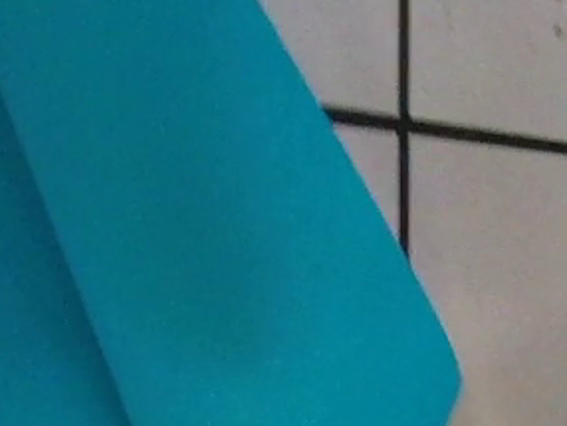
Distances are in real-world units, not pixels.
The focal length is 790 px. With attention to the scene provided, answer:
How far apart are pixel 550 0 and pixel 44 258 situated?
15.9 centimetres

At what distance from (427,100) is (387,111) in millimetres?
14

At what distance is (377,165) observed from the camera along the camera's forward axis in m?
0.174

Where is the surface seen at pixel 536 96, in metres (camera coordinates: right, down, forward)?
(0.068, -0.031, 0.213)

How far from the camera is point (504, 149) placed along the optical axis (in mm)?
204

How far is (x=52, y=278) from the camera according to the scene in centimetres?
12.4

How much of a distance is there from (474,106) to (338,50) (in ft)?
0.153

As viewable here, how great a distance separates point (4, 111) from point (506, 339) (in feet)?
0.453

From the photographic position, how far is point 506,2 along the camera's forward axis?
205 mm

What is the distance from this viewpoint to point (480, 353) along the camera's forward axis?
195mm

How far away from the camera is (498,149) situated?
202 millimetres

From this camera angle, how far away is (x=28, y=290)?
121mm

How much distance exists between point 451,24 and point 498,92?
0.023m

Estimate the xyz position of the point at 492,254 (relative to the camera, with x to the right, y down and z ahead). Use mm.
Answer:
(54, 11, 200)

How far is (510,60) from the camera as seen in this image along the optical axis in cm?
20.6

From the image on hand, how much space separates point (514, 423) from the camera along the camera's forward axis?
0.668 feet

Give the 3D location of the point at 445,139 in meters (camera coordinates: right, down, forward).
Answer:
(0.039, -0.017, 0.189)
